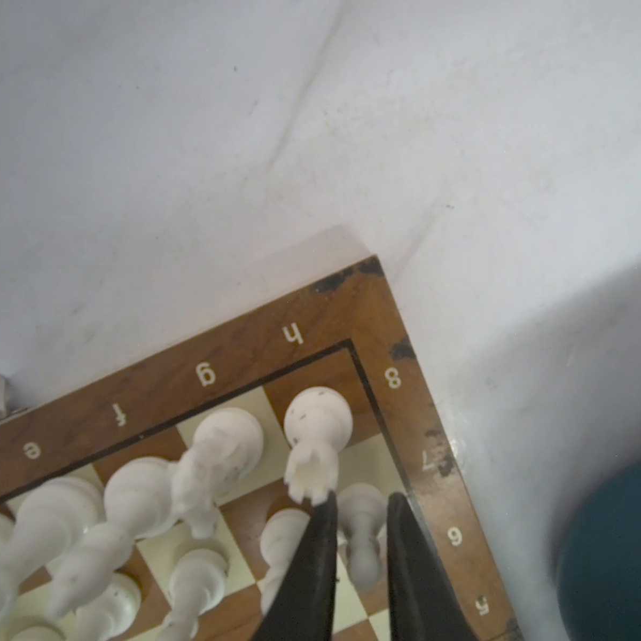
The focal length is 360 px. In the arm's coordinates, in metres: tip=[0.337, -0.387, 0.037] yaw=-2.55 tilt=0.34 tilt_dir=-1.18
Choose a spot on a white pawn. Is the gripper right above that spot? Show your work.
White pawn: pixel (360, 528)
Where the gripper would land: (361, 519)
Error right in the image ≈ -0.001 m
Error up in the image ≈ 0.006 m (measured parallel to the ground, though from here the point appears below the landing spot)
Image right, in the arm's axes = (cos(yaw), sin(yaw)) = (cos(-2.55), sin(-2.55)) = (-0.830, -0.558)
Image up, in the arm's axes = (-sin(yaw), cos(yaw)) = (0.558, -0.830)
Move = error right · image right + error up · image up = -0.001 · (-0.830, -0.558) + 0.006 · (0.558, -0.830) = (0.004, -0.004) m
Target = tip + move = (0.337, -0.387) + (0.004, -0.004) = (0.341, -0.391) m
Length of the move = √(0.004² + (-0.004)²) = 0.006 m
Lined up (within 0.02 m)? 0.006 < 0.02, so yes
